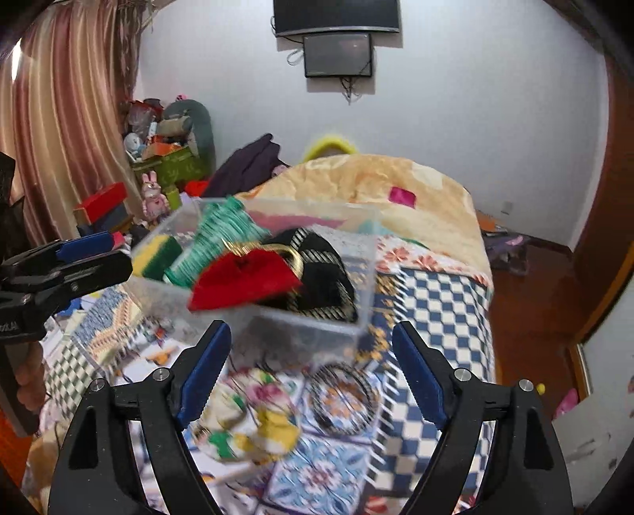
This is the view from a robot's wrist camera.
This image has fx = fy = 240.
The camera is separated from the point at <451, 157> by 49.7in.
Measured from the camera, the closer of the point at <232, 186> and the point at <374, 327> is the point at <374, 327>.
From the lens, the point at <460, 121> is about 43.1in away.
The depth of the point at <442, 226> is 23.2in.
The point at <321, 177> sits 30.7in from the camera.
